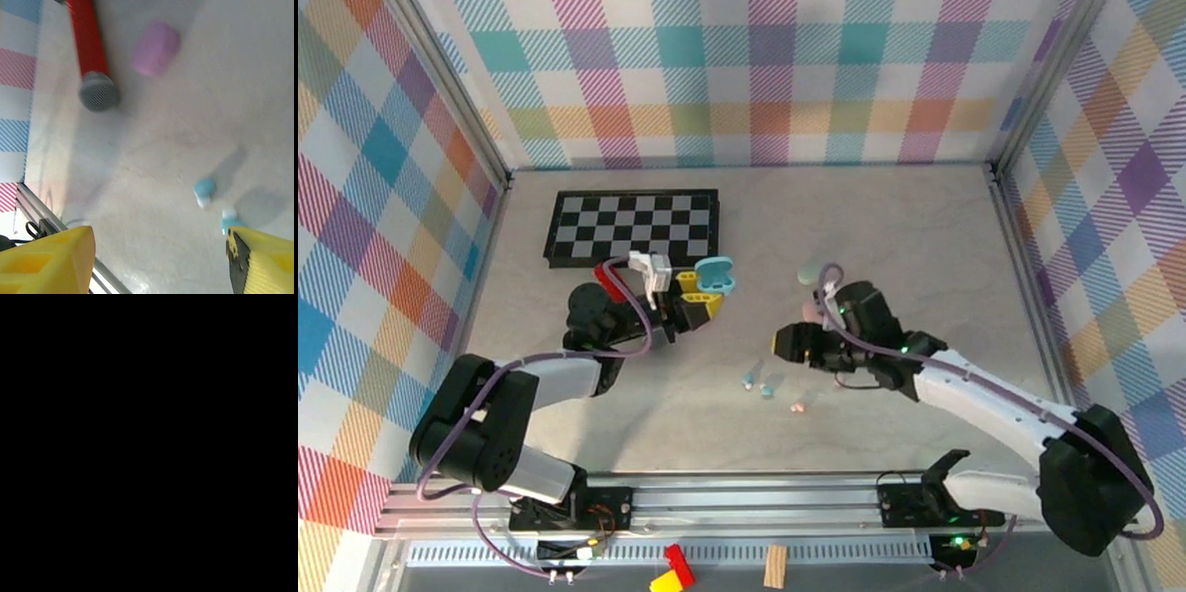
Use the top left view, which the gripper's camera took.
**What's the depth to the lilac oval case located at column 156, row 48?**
9.7 inches.

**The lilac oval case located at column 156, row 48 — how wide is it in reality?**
1.7 inches.

